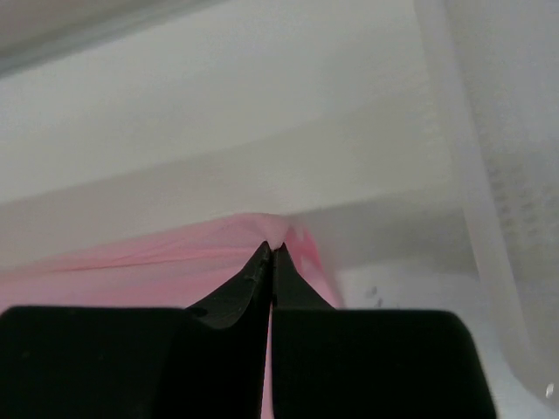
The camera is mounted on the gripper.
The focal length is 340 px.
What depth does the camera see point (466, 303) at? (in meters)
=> ~0.245 meters
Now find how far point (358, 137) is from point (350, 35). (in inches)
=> ~3.4 inches
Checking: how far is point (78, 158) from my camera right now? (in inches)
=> ~12.7 inches
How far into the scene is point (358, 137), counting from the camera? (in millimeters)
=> ~270 millimeters
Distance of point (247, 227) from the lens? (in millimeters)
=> ~276 millimeters
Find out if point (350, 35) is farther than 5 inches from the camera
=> yes
